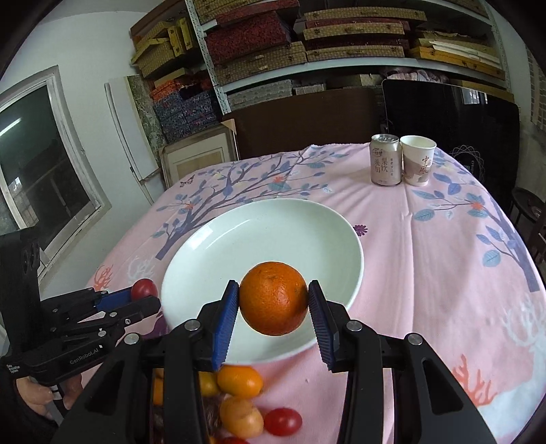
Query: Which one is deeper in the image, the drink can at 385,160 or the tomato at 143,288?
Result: the drink can
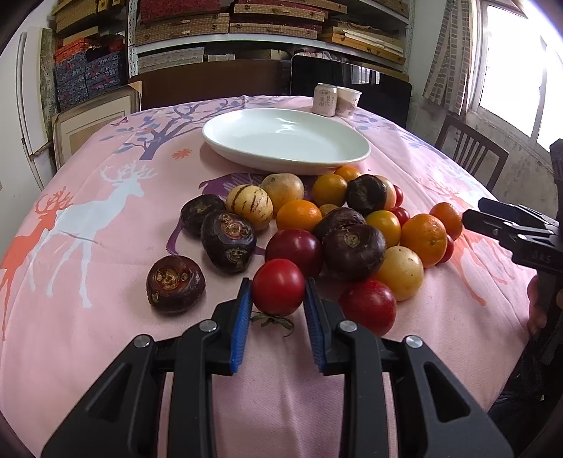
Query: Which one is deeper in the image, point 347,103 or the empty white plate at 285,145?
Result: point 347,103
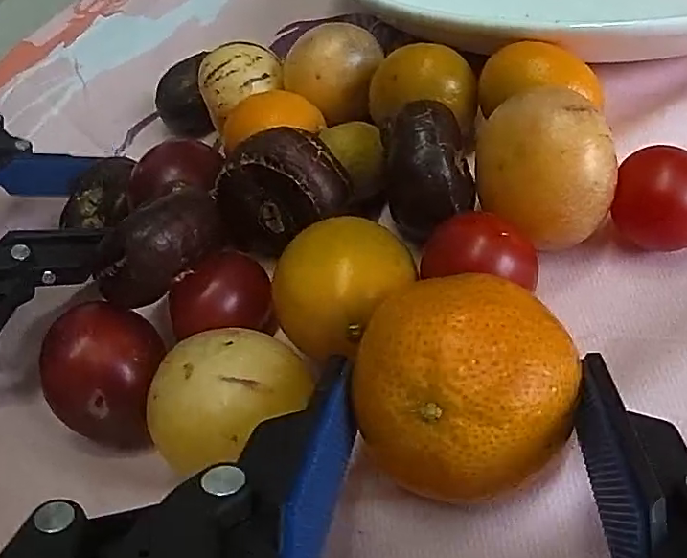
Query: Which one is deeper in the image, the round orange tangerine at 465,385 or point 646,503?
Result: the round orange tangerine at 465,385
